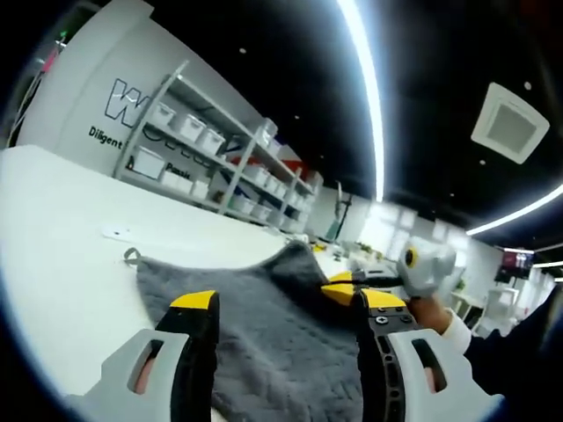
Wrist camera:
> Compare the depth of the spot at (x=392, y=149) and the spot at (x=205, y=89). Which is farther?
The spot at (x=392, y=149) sits farther back.
> Along the viewing direction, how far away is the spot at (x=402, y=214)? A rough figure will do.
It's about 5.3 meters away.
> Find the distance between the spot at (x=151, y=139) and the camera. A rough figure will do.
Roughly 1.9 meters from the viewpoint.
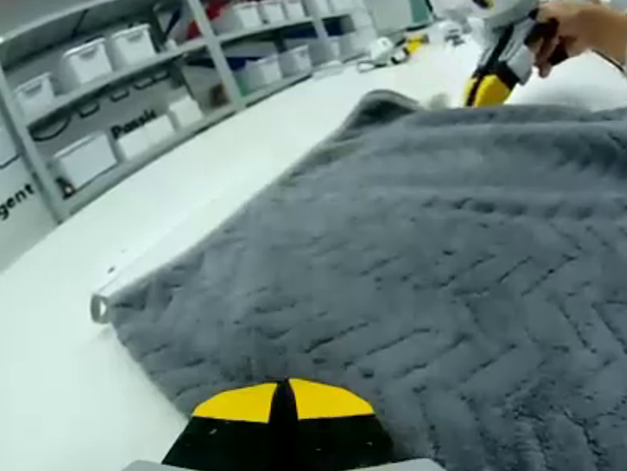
> Compare the depth of the spot at (x=18, y=75) and the white table at pixel (x=34, y=379). Which is farther?
The spot at (x=18, y=75) sits farther back.
> Along the viewing direction, how far away is the spot at (x=429, y=440)? A rough figure will do.
It's about 0.1 meters away.
> Find the distance between the spot at (x=103, y=119) and the camera. A rough figure will do.
Roughly 2.1 meters from the viewpoint.
